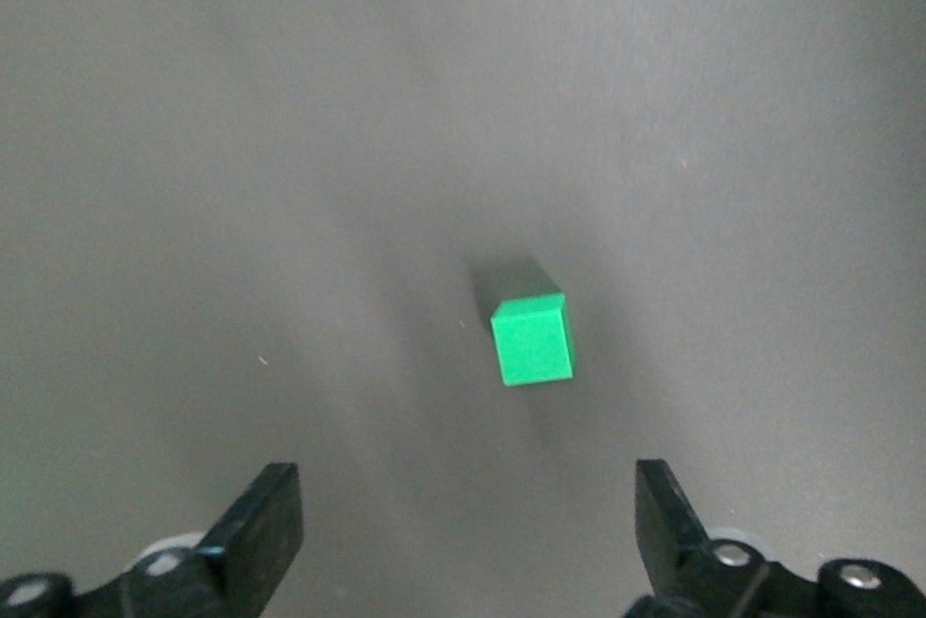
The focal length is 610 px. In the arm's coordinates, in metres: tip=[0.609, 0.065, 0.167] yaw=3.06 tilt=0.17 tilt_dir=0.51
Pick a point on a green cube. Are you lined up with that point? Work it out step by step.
Green cube: pixel (532, 334)
Going straight down, the gripper lands at: (528, 347)
Offset right in the image ≈ 0.002 m
Offset up in the image ≈ 0.007 m
Image right, in the arm's axes = (cos(yaw), sin(yaw)) = (cos(3.06), sin(3.06)) = (-0.997, 0.082)
Image up, in the arm's axes = (-sin(yaw), cos(yaw)) = (-0.082, -0.997)
Move = offset right × image right + offset up × image up = 0.002 × (-0.997, 0.082) + 0.007 × (-0.082, -0.997) = (-0.003, -0.007) m
Goal = tip + move = (0.609, 0.065) + (-0.003, -0.007) = (0.606, 0.058) m
Distance to move = √((-0.003)² + (-0.007)²) = 0.008 m
Lined up (within 0.02 m)? 0.008 < 0.02, so yes
